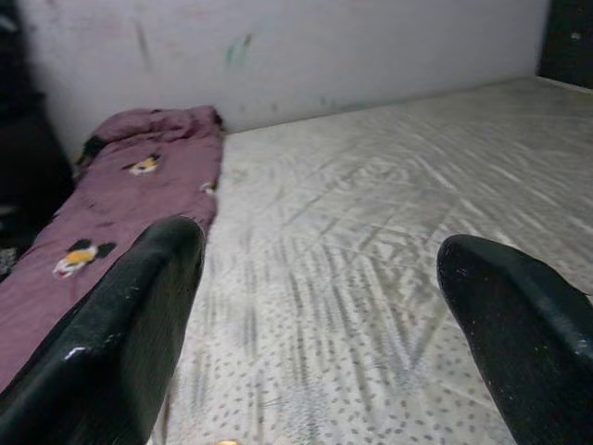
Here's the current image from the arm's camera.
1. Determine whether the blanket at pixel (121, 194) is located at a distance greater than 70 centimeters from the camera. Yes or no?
Yes
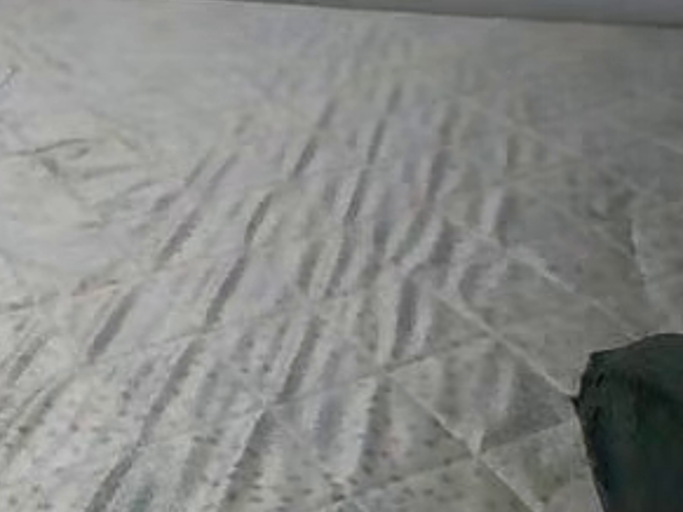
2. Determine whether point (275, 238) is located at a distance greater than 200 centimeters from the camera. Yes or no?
No
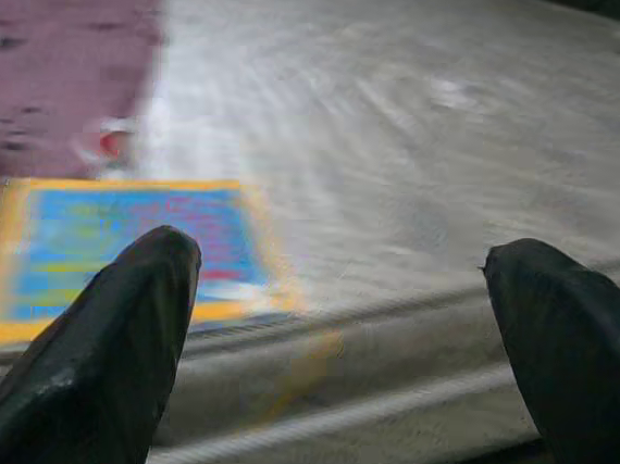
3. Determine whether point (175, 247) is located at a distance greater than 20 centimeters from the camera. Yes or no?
No
